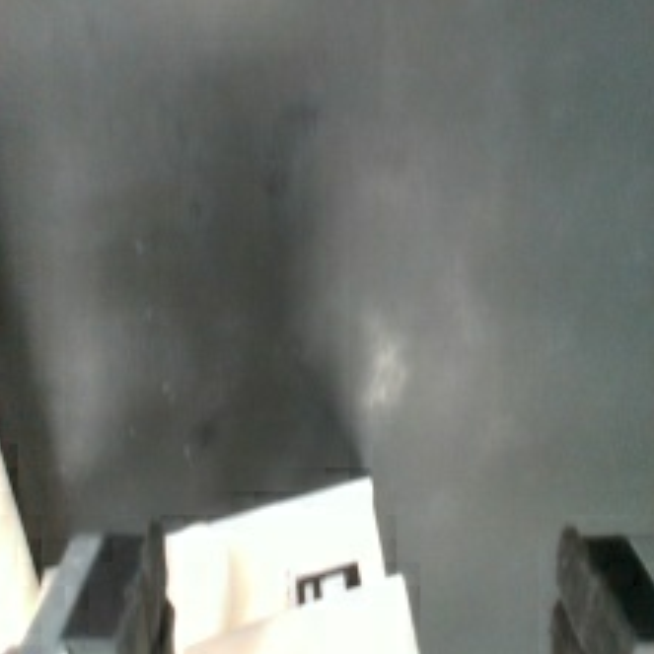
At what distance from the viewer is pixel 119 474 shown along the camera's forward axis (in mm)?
153

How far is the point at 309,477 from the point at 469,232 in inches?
2.82

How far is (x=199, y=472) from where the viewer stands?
0.158 m

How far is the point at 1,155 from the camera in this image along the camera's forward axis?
0.121 metres

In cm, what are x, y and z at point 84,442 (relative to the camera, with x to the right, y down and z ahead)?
(-7.6, 2.0, 14.8)

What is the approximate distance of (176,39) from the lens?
0.120 m

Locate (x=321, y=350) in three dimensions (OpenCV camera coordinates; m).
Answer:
(-0.002, 0.004, 0.152)

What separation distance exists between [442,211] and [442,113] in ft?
0.057

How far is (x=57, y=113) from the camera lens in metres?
0.121

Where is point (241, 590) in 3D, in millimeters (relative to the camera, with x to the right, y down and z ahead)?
(-27, 47, 149)

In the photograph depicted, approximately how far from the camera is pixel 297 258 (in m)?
0.141

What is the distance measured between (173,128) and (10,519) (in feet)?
0.292

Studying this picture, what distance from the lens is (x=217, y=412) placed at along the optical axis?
152 millimetres

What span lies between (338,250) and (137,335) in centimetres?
6.2

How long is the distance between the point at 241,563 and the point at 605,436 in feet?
0.457

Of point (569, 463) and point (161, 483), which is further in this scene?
point (569, 463)

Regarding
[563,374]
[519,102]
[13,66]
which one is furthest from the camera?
[563,374]

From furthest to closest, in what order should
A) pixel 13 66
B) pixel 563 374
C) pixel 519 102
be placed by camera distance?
pixel 563 374
pixel 519 102
pixel 13 66

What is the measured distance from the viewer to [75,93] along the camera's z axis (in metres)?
0.120

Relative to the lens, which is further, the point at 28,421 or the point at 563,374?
the point at 563,374

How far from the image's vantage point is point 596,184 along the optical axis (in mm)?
149

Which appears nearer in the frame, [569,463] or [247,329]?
[247,329]

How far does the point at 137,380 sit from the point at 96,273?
2.2cm
